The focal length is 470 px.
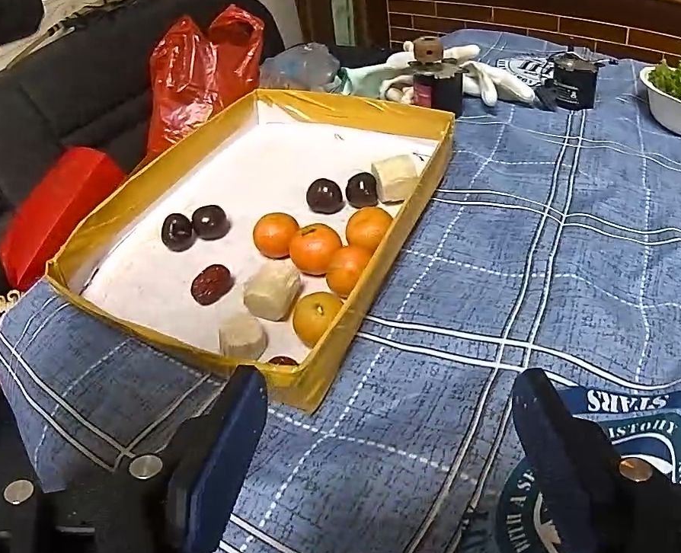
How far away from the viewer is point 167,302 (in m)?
0.319

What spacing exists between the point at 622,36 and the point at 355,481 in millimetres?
1282

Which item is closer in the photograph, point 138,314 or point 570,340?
point 570,340

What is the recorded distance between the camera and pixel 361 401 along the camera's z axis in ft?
0.832

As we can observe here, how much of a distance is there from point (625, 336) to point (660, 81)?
0.387 m

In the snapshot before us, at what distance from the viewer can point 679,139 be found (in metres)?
0.421

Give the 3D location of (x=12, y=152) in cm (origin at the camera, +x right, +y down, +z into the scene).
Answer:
(-78.3, -27.4, 87.8)

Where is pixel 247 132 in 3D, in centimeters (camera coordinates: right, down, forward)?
(-10.4, -15.8, 49.4)

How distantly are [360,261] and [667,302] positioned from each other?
0.211 meters

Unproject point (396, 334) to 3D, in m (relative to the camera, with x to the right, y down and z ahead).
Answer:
(0.034, 0.036, 0.283)

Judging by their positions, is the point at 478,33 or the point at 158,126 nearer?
the point at 478,33

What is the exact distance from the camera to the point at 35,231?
76.5cm

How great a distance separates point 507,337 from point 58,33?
4.649 ft

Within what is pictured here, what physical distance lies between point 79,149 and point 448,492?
0.963 metres

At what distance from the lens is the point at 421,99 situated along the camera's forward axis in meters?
0.490

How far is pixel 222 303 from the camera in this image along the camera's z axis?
1.028 ft

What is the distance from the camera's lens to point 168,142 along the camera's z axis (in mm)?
918

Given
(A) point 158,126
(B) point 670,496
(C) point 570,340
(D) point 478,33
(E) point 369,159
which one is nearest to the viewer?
(B) point 670,496

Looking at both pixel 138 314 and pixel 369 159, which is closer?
pixel 138 314

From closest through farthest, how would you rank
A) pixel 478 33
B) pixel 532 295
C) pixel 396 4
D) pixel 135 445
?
pixel 135 445
pixel 532 295
pixel 478 33
pixel 396 4

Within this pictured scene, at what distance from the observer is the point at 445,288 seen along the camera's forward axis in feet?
1.001

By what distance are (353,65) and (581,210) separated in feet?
3.541

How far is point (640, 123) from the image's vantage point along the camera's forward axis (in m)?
0.453
